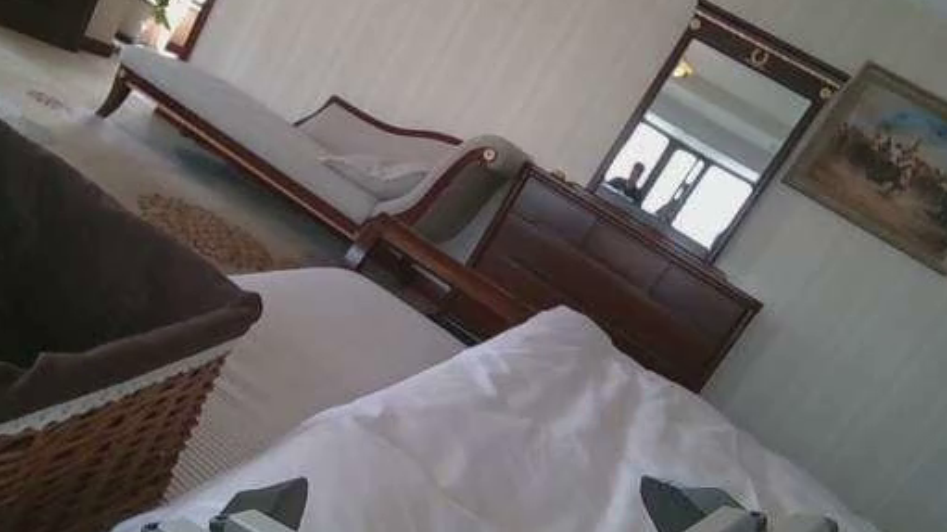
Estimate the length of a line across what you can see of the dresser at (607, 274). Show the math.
True span ≈ 111.5 cm
Endpoints: (497, 213), (731, 344)
Span in the image = √((731 − 497)² + (344 − 213)²) = 268 px
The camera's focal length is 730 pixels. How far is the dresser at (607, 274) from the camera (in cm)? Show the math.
Distance from the camera = focal length × true span ÷ span in the image = 730 × 111.5 ÷ 268 = 303.7 cm
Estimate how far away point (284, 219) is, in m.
3.565
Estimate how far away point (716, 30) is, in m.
3.238
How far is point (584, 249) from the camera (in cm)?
309.3
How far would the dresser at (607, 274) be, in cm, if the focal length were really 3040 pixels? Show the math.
Distance from the camera = focal length × true span ÷ span in the image = 3040 × 111.5 ÷ 268 = 1264.8 cm
